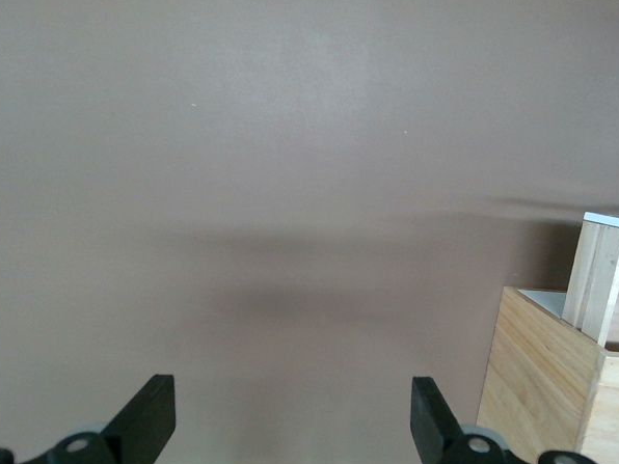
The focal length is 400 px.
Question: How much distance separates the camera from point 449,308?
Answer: ~58.9 cm

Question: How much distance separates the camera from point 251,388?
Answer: ~60.9 cm

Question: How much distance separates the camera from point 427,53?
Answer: ~50.9 cm

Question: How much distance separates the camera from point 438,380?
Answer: ~61.3 cm

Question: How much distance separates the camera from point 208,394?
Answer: ~60.9 cm

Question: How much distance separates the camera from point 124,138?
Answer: ~52.4 cm

